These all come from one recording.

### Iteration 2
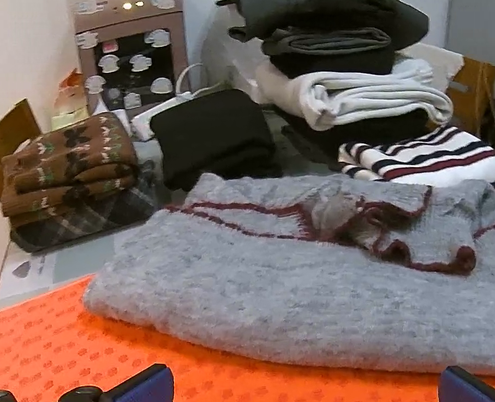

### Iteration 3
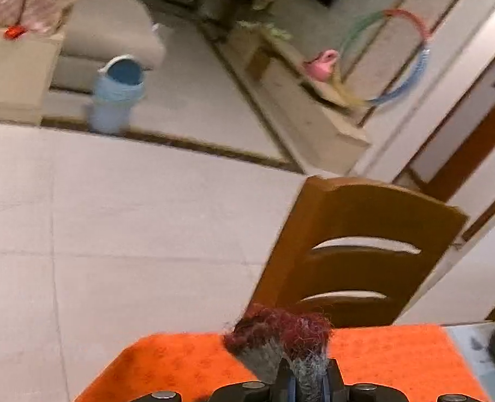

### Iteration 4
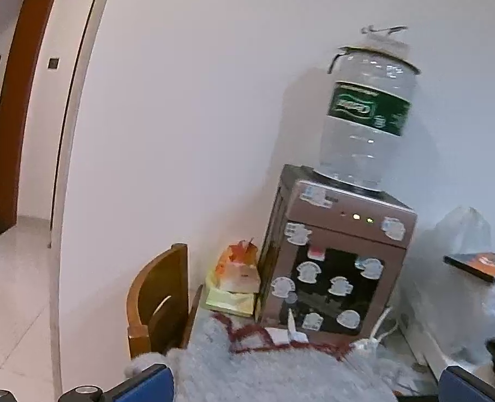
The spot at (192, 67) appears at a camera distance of 933 millimetres.
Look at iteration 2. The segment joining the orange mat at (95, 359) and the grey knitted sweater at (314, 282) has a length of 244 millimetres.
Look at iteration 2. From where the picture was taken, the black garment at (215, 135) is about 625 millimetres away.
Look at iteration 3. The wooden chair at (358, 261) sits 649 millimetres from the camera.
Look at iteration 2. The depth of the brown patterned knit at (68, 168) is 531 millimetres.
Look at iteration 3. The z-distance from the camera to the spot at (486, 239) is 1297 millimetres.
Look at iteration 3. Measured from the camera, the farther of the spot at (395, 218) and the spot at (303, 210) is the spot at (395, 218).
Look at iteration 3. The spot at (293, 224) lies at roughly 480 millimetres from the camera.
